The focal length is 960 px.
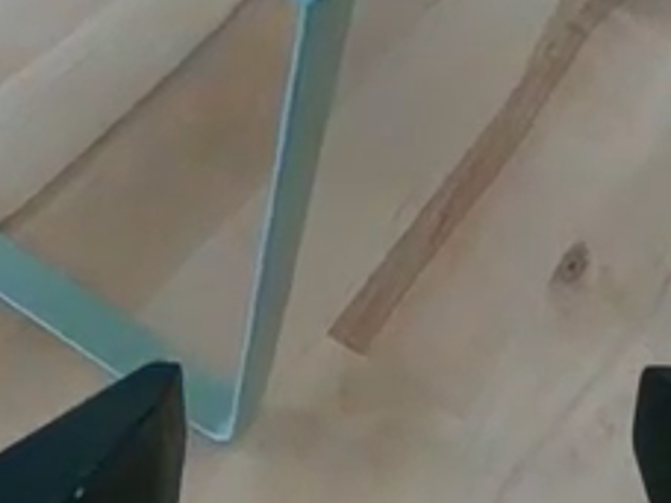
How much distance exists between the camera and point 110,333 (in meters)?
0.253

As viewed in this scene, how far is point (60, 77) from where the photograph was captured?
305 mm

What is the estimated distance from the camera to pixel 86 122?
0.973 feet

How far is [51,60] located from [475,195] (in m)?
0.144

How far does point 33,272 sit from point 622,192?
18.7 centimetres

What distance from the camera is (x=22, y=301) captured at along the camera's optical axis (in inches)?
9.99

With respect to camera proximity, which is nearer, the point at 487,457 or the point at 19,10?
the point at 487,457

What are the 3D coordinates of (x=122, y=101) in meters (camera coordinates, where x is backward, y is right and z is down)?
(-0.304, -0.068, -0.048)

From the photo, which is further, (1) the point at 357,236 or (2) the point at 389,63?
(2) the point at 389,63

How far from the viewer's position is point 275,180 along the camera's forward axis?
16.1cm

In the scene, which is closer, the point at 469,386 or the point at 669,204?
the point at 469,386

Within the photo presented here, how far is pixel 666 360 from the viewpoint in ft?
0.909

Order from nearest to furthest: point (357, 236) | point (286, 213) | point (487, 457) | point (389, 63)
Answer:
point (286, 213) < point (487, 457) < point (357, 236) < point (389, 63)

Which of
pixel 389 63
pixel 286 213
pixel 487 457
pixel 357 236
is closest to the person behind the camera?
pixel 286 213

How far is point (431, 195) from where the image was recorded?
0.300 metres

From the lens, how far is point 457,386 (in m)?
0.261

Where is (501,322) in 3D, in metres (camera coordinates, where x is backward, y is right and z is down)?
(-0.276, 0.048, 0.020)

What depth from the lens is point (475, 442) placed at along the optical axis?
0.252 meters

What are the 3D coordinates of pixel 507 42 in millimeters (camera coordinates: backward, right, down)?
(-351, 63, -77)

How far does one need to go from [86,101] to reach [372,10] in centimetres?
11.2

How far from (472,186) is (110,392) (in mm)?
222

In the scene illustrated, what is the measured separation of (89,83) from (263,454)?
13.8 cm

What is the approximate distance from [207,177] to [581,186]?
122 mm
